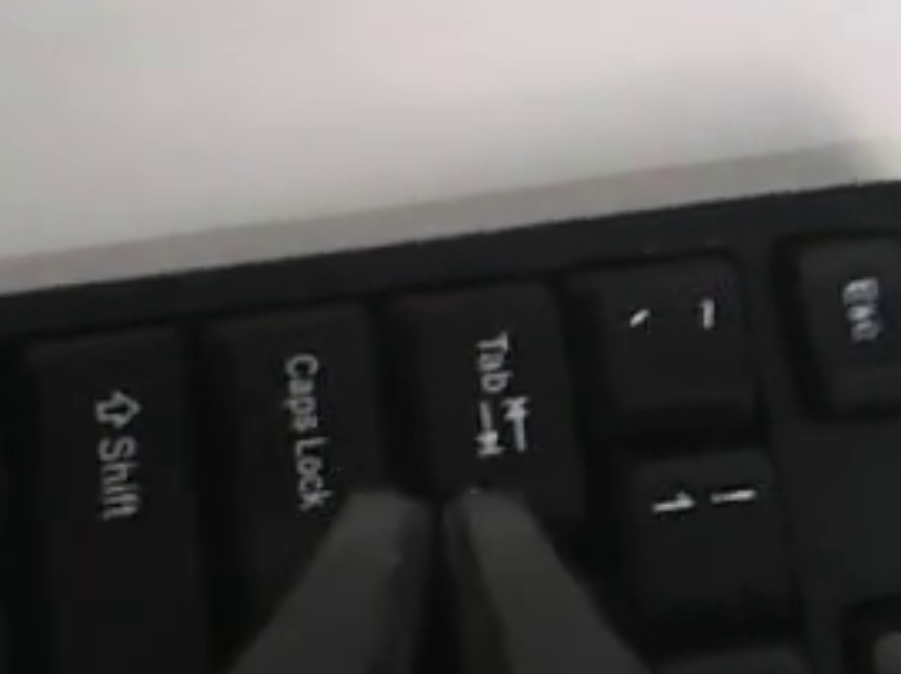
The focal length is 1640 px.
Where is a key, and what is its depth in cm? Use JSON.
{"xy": [108, 398], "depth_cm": 16.4}
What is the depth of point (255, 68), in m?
0.194
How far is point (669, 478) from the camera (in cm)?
16.2
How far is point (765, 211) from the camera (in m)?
0.174
